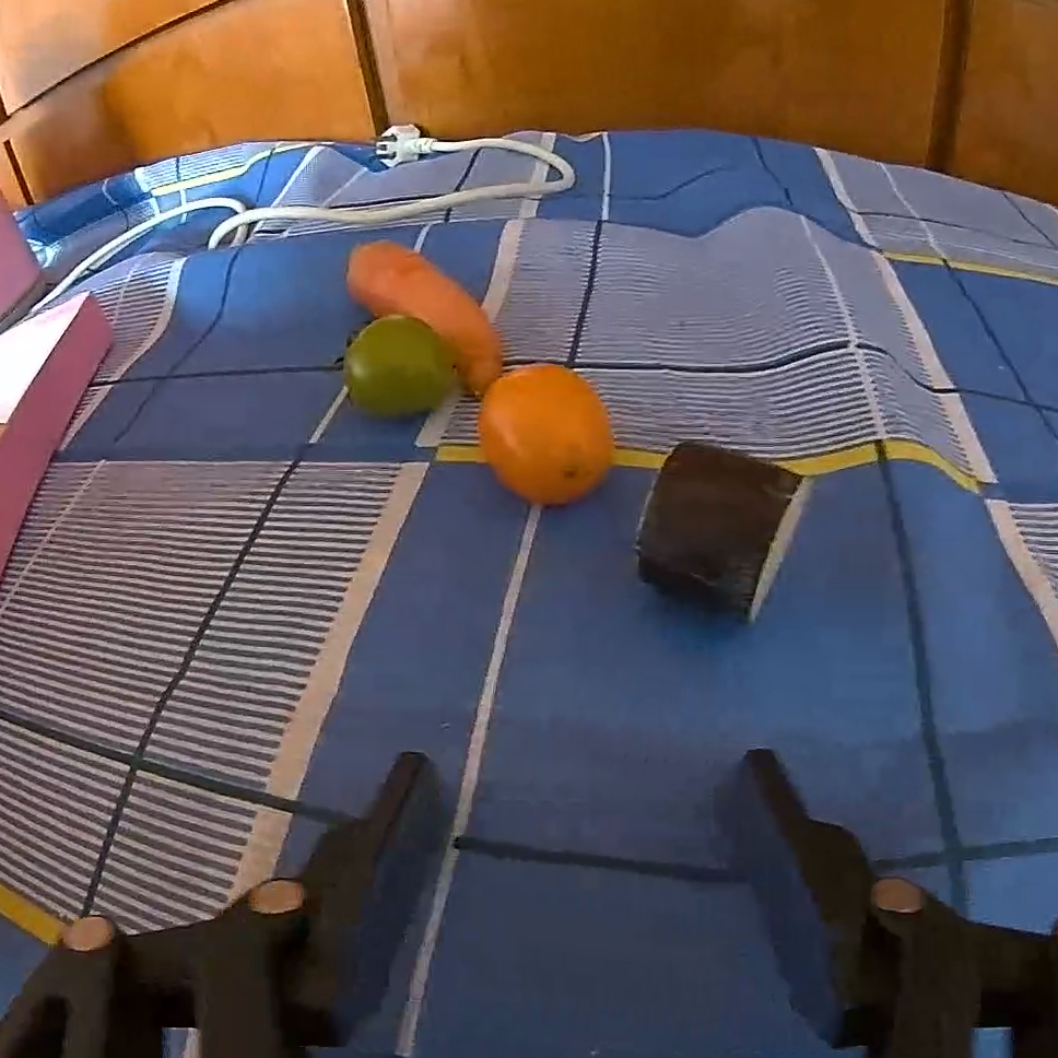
In this image, is the small orange fruit at (547, 442) narrower than 5 centimetres? Answer in JSON.

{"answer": true}

Compare the carrot with the small orange fruit at (547, 442): which one is closer to the camera? Answer in JSON.

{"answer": "small orange fruit"}

Depth estimate for the green fruit at (395, 363), please. I need it in centimetres. Answer in JSON.

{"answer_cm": 18.7}

